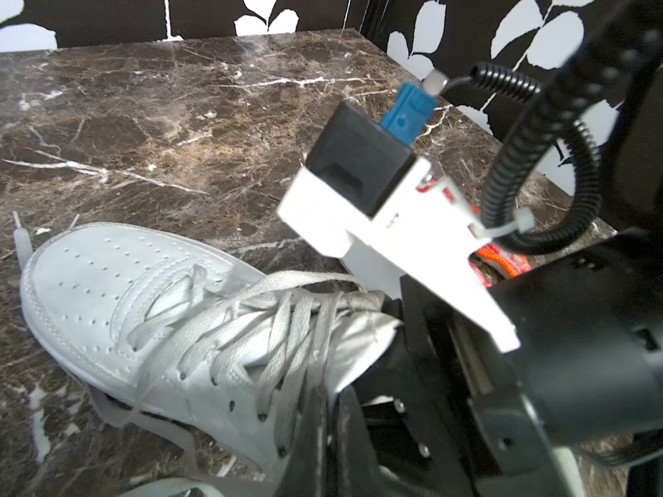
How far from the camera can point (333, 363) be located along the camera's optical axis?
104mm

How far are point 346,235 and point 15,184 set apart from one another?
1.009ft

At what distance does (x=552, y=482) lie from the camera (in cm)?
7.1

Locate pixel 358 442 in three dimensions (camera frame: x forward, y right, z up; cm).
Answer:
(7.1, 0.7, -4.5)

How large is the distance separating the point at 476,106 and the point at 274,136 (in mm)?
477

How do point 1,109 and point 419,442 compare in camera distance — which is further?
point 1,109

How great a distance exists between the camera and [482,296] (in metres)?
0.092

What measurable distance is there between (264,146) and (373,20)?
1.736 ft

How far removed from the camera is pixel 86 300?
0.493 feet

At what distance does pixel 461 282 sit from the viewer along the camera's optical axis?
0.091 m

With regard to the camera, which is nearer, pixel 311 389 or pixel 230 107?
pixel 311 389

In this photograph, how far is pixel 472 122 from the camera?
0.544 m

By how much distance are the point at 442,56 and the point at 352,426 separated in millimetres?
723

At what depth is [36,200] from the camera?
0.746 ft

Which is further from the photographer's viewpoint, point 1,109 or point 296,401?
point 1,109

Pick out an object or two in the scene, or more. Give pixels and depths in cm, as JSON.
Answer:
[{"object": "white shoe", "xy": [127, 300], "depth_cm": 14.9}]

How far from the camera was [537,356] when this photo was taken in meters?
0.092

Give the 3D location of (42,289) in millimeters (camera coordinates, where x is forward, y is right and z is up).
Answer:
(156, -166, -22)
